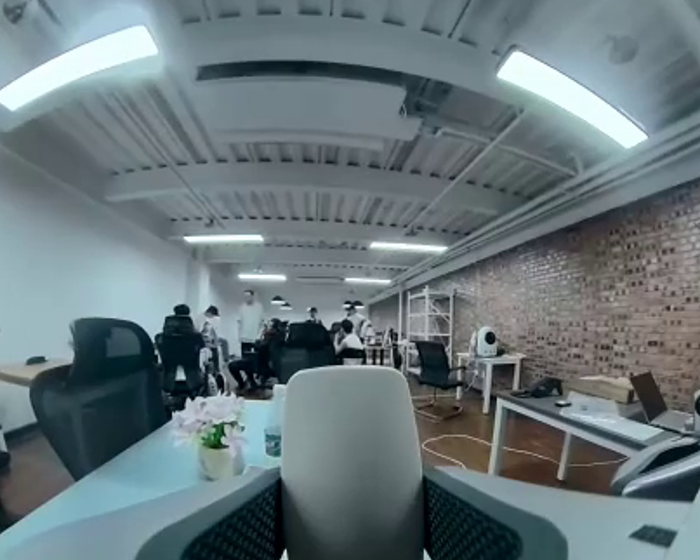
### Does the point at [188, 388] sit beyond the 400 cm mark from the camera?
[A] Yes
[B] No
[B]

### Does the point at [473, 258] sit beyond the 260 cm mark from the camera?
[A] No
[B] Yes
[B]

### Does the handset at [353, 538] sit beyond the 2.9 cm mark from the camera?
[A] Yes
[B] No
[A]

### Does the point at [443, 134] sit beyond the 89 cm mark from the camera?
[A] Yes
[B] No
[A]

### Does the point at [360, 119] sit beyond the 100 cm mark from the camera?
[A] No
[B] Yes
[B]

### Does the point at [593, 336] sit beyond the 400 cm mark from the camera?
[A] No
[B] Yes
[A]

